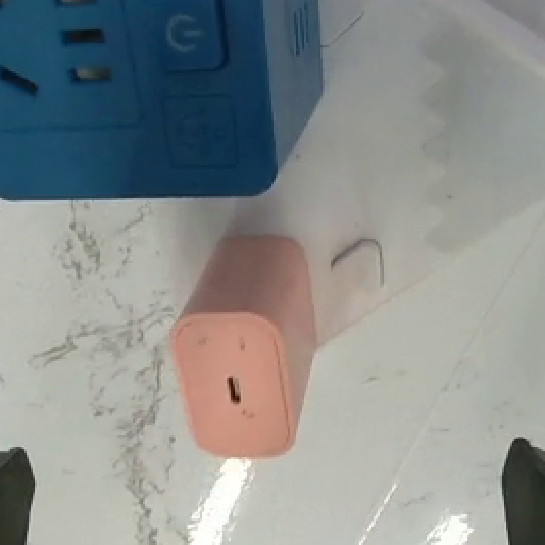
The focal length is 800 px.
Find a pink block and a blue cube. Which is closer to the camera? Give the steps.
Pink block: at (245, 376), depth ≈ 18.9 cm
Blue cube: at (123, 33), depth ≈ 13.2 cm
Comparison: 13.2 < 18.9
Answer: blue cube
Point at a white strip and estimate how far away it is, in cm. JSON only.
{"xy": [468, 84], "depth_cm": 18.4}
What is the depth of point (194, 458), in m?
0.302
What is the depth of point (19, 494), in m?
0.142
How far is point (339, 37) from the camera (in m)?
0.182
